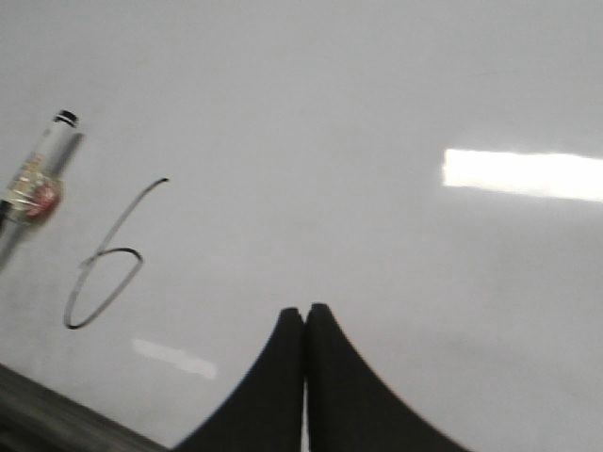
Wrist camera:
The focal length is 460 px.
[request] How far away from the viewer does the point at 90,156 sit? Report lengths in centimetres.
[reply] The point at 90,156 appears at a camera distance of 36.2 centimetres.
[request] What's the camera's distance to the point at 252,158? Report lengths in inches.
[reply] The z-distance from the camera to the point at 252,158 is 11.8 inches.
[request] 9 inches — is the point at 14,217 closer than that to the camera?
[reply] No.
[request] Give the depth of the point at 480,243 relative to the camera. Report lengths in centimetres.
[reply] The camera is separated from the point at 480,243 by 23.0 centimetres.
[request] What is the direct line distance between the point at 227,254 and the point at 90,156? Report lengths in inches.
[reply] A string stretched from the point at 227,254 to the point at 90,156 would measure 6.4 inches.
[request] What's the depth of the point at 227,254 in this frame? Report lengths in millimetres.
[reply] Looking through the camera, the point at 227,254 is about 276 millimetres away.
